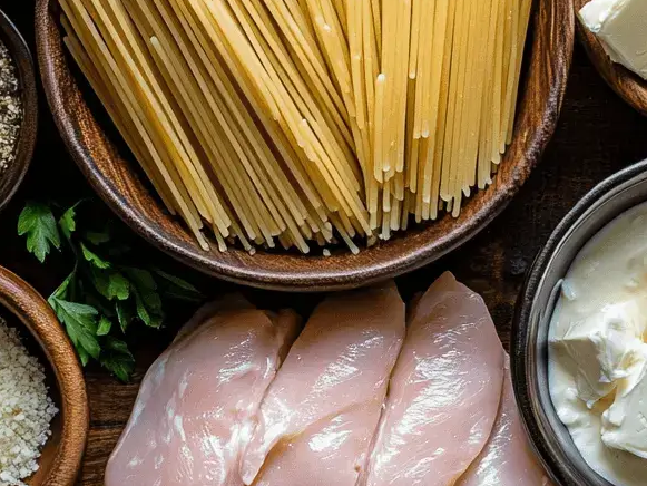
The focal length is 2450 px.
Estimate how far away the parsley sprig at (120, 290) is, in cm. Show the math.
Opposite edges: (24, 206), (162, 328)
Physical size ≈ 7.2 cm
Size in pixels = sqrt((162 - 24)^2 + (328 - 206)^2) = 184 px
Distance = focal length * physical size / size in pixels = 2450 * 7.2 / 184 = 95.9 cm
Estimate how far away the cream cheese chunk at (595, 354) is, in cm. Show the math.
Opposite edges: (562, 367), (634, 319)
Physical size ≈ 3.2 cm
Size in pixels = sqrt((634 - 562)^2 + (367 - 319)^2) = 87 px
Distance = focal length * physical size / size in pixels = 2450 * 3.2 / 87 = 90.1 cm
